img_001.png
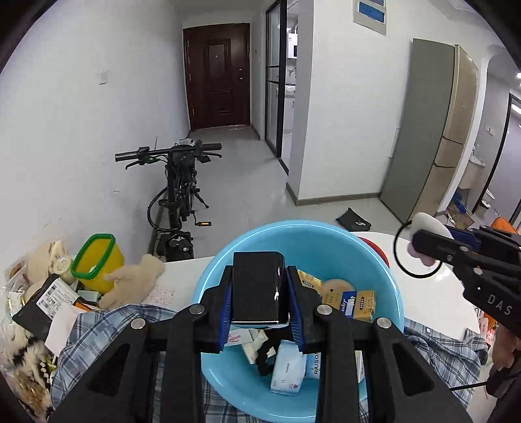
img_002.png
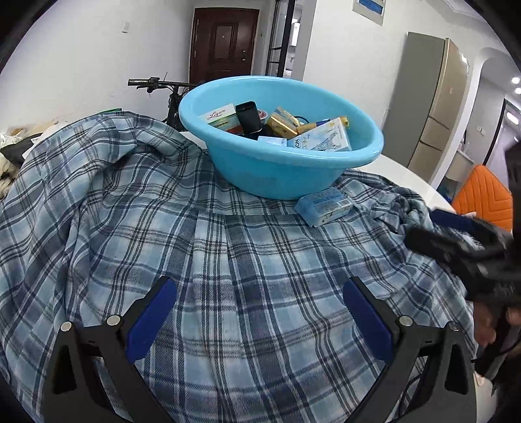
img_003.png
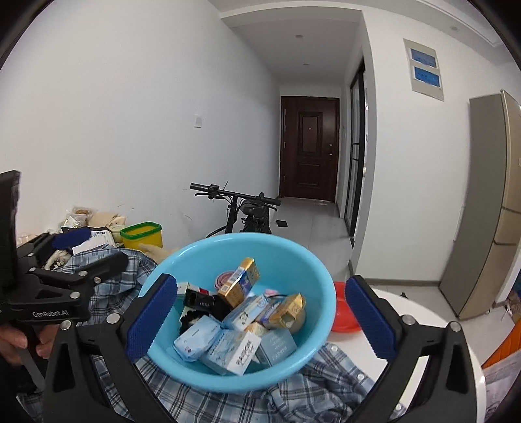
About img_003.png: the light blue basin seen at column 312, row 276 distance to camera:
12.0 inches.
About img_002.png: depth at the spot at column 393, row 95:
52.3 inches.
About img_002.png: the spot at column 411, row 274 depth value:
7.8 inches.
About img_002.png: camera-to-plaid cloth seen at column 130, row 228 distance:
7.6 inches.
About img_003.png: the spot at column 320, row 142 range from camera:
147.7 inches.
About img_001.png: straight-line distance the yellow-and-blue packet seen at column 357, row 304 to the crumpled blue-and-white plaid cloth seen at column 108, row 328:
14.9 inches.
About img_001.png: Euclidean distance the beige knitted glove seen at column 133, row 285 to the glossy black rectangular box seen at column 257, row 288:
15.6 inches.
